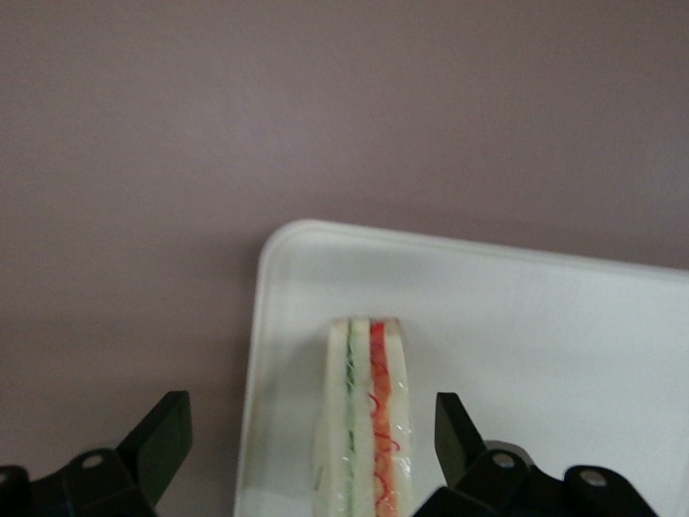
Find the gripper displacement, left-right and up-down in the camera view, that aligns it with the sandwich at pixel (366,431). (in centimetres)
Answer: Right 2.4 centimeters; down 5.8 centimeters
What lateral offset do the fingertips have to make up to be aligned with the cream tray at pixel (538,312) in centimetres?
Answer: Right 15.4 centimeters
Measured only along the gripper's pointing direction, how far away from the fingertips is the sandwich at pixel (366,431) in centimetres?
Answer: ~7.2 centimeters
